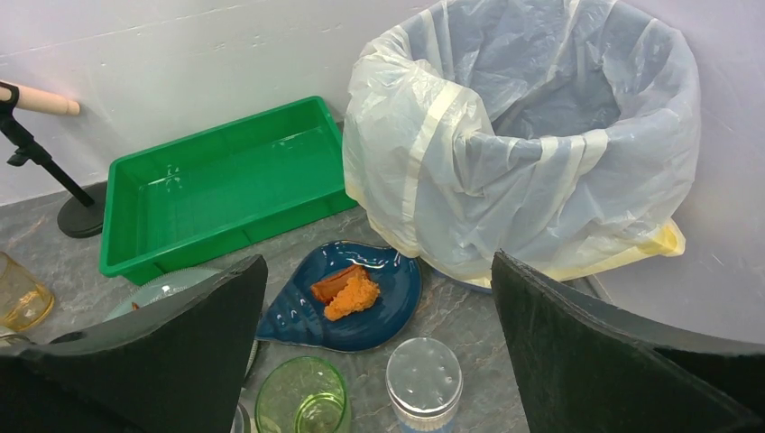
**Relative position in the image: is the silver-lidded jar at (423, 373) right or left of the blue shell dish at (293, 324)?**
Right

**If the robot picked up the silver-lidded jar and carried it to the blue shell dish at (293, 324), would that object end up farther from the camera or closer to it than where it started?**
Farther

